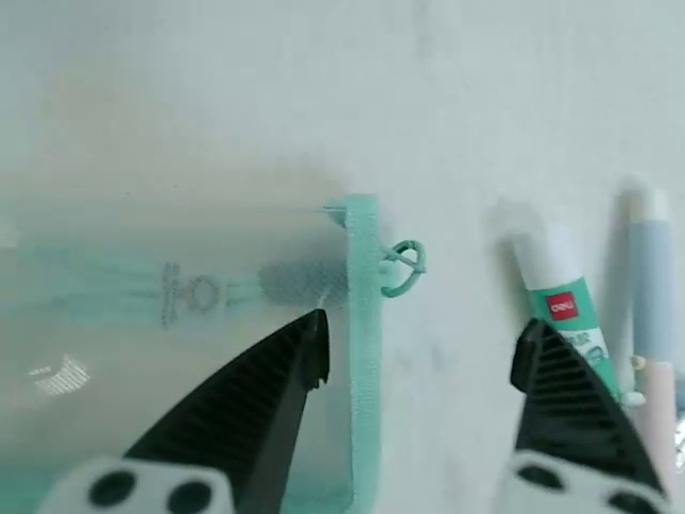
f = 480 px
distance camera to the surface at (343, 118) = 19.1 cm.
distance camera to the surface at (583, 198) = 19.0 cm.
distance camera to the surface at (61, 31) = 19.2 cm.
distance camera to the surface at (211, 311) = 19.5 cm.
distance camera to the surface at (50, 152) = 19.4 cm.
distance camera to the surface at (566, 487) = 7.2 cm.
